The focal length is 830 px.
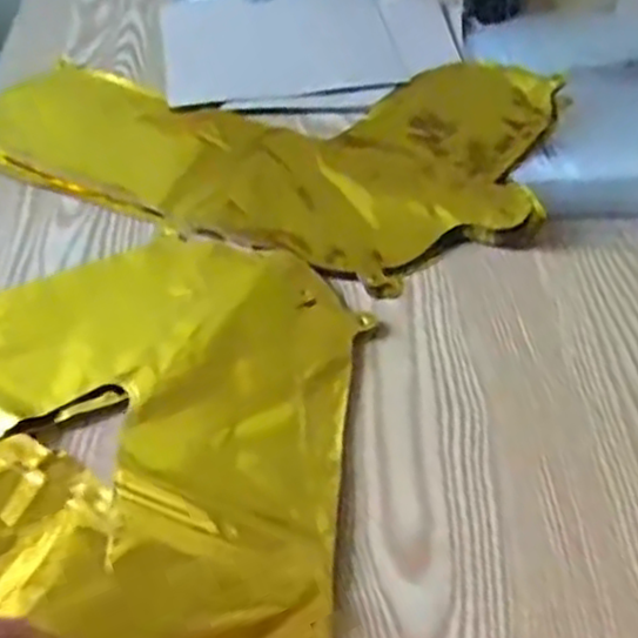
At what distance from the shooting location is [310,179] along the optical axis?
0.609m

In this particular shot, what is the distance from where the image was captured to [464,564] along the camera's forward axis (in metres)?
0.399

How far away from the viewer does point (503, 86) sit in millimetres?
653

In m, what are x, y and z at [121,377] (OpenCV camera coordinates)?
(-0.110, 0.033, 0.459)

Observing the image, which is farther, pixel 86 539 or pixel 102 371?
pixel 102 371

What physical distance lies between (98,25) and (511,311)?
47.7 centimetres

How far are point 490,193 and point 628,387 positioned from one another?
16.9 cm

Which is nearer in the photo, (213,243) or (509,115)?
(213,243)

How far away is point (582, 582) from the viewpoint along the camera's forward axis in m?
0.394

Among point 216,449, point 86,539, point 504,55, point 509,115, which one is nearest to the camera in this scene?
point 86,539

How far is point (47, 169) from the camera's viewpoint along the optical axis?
601 millimetres

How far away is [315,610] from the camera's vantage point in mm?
365

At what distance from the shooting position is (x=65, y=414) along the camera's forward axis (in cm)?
44.2

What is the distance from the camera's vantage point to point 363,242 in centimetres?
55.0

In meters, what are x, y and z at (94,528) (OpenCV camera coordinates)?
(-0.108, 0.101, 0.394)

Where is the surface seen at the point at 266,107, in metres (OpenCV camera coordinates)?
(-0.042, -0.170, 0.668)

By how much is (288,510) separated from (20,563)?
12.8 centimetres

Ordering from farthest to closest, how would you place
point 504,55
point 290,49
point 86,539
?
point 504,55 → point 290,49 → point 86,539

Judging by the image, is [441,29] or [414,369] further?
[441,29]

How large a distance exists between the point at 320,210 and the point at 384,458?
0.688ft

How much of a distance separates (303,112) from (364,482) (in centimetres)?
34.5

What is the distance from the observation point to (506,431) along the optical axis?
452mm

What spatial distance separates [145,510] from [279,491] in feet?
0.220
